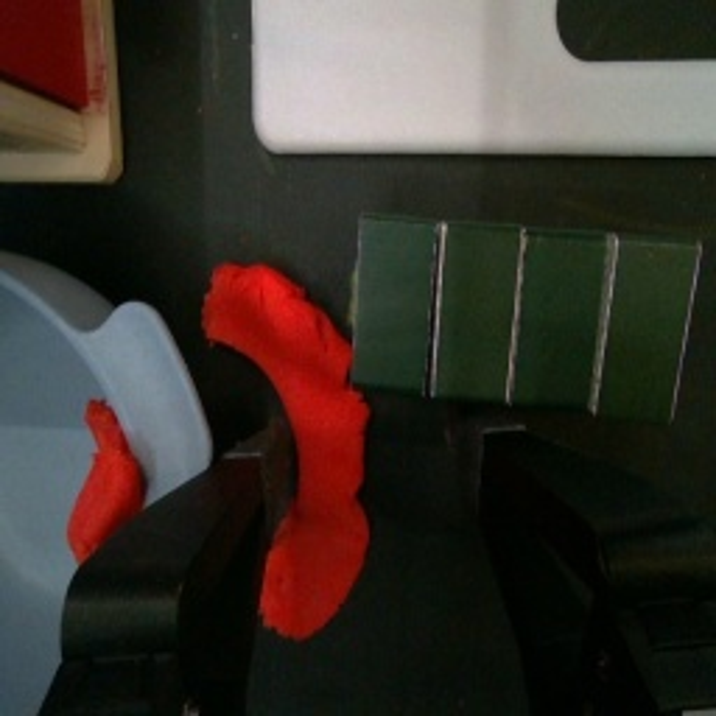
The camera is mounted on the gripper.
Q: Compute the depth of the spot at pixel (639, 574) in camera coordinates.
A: Along the camera's viewing axis, the spot at pixel (639, 574) is 7.1 cm out.
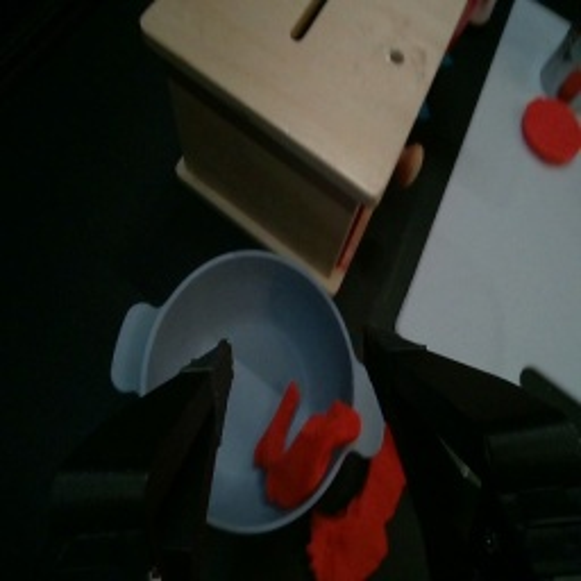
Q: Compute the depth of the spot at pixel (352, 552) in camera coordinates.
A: Along the camera's viewing axis, the spot at pixel (352, 552) is 21.5 cm out.
